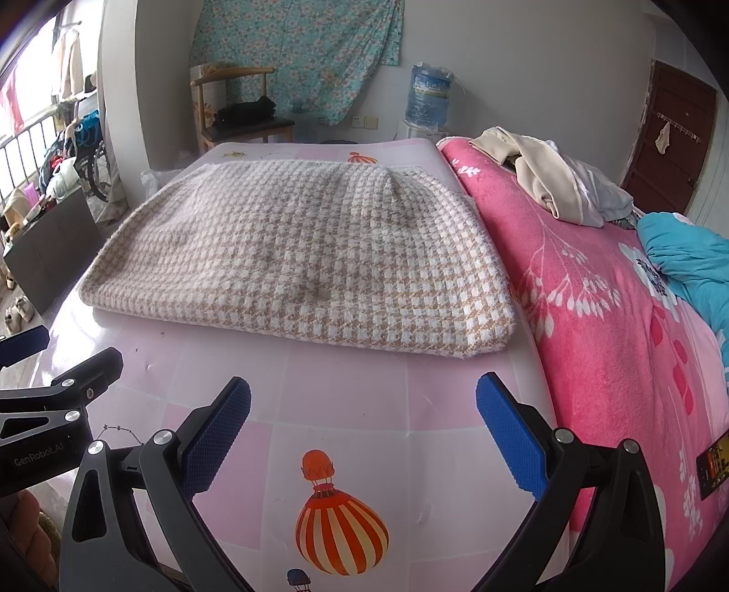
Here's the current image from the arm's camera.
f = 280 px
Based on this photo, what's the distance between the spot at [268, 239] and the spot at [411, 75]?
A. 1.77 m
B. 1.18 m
A.
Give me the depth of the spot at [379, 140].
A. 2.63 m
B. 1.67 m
B.
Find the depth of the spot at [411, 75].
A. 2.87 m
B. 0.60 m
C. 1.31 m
C.
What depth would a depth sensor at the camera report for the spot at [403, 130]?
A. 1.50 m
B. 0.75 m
A.
